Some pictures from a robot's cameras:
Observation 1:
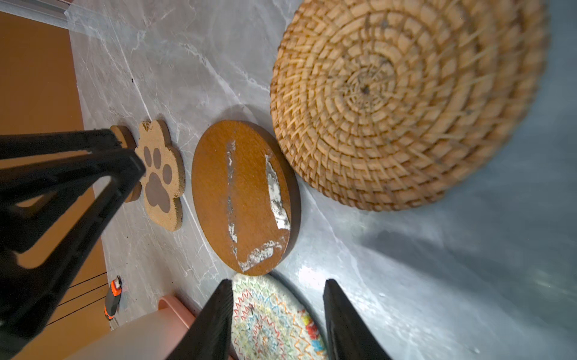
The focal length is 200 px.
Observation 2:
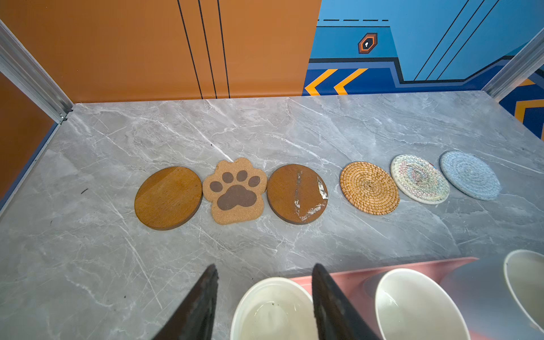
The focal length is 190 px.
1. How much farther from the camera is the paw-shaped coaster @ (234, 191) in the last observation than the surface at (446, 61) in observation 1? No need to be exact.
27 centimeters.
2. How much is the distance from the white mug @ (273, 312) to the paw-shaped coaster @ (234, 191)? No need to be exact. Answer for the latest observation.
Roughly 18 centimeters.
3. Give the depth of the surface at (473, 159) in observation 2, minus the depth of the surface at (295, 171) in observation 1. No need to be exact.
28 centimeters.
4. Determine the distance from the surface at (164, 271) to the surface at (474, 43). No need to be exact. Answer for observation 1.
Roughly 36 centimeters.
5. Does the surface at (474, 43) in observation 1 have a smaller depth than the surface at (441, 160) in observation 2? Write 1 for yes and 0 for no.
1
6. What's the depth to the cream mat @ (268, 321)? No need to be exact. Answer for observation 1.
Roughly 15 centimeters.
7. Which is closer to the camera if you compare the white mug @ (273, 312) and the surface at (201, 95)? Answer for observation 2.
The white mug @ (273, 312).
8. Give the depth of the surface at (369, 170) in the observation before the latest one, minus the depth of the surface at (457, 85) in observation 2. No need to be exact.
-48 centimeters.
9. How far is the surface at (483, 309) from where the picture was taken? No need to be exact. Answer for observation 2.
Roughly 21 centimeters.
